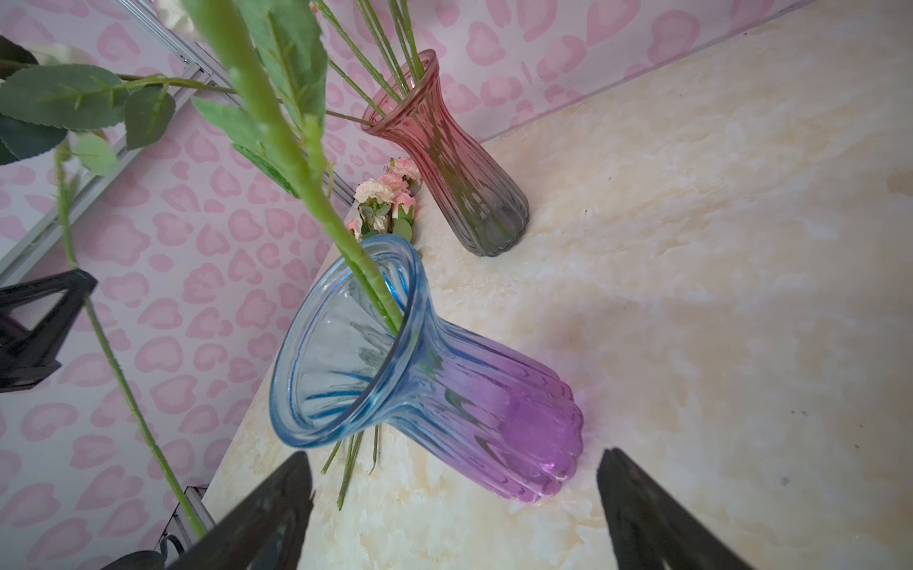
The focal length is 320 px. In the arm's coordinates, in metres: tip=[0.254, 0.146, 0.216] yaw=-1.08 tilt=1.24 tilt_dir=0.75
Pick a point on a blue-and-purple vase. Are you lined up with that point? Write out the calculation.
Blue-and-purple vase: pixel (445, 385)
Where the gripper would land if lowered vertically: (626, 521)
Offset right in the picture ≈ -0.034 m
Offset up in the picture ≈ 0.047 m
Picture right, in the arm's axes = (cos(yaw), sin(yaw)) = (cos(-1.08), sin(-1.08)) = (0.471, -0.882)
Picture up, in the arm's axes = (-sin(yaw), cos(yaw)) = (0.882, 0.471)
Move = offset right × picture right + offset up × picture up = -0.034 × (0.471, -0.882) + 0.047 × (0.882, 0.471) = (0.025, 0.052) m
New position = tip + move = (0.254, 0.146) + (0.025, 0.052) = (0.279, 0.198) m
Length of the move = √(0.025² + 0.052²) = 0.058 m
Lined up (within 0.02 m)? 0.058 ≥ 0.02, so no
